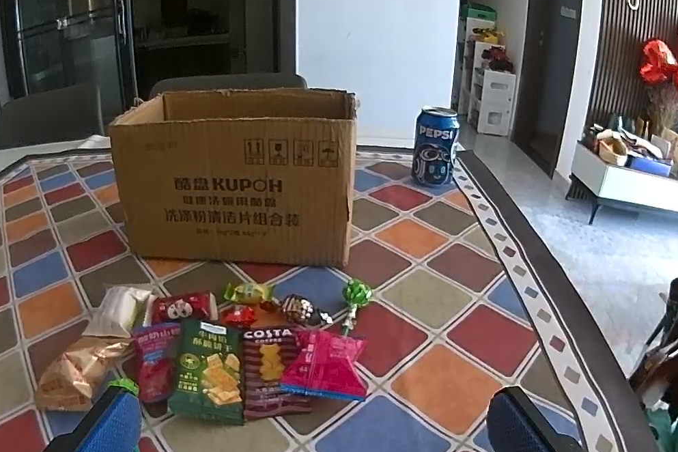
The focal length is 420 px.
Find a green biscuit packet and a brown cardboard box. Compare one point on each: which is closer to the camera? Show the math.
Green biscuit packet: at (207, 389), depth ≈ 26.2 cm
Brown cardboard box: at (223, 173), depth ≈ 36.0 cm
Compare the depths: 26.2 < 36.0
Closer: green biscuit packet
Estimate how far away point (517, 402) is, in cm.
9.3
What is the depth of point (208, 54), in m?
3.10
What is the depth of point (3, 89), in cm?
151.8
